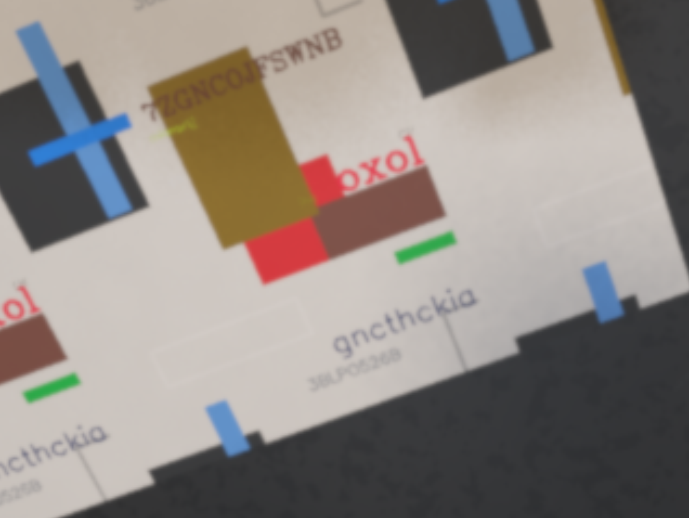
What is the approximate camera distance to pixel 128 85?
0.17 m

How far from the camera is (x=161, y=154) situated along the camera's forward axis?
17.6 cm

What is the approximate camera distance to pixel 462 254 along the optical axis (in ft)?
0.59

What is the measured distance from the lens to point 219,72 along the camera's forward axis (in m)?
0.17

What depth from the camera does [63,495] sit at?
0.20 metres

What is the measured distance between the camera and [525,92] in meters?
0.17

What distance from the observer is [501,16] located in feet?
0.55

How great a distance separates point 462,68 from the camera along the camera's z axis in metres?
0.17

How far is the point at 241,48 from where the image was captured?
6.67 inches
